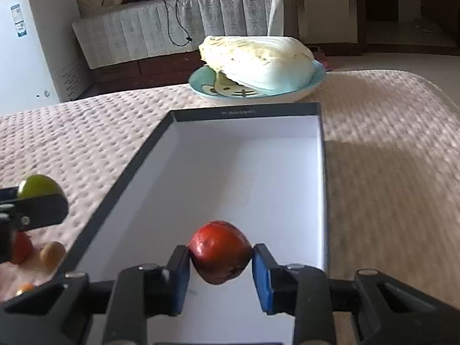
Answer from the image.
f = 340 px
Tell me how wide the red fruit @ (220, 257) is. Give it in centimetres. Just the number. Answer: 2.6
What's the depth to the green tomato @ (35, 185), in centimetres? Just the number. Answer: 19.3
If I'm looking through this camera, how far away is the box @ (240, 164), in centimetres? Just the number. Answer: 34.6
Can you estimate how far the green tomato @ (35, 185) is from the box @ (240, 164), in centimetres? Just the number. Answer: 20.8
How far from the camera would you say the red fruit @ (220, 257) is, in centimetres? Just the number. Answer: 13.7
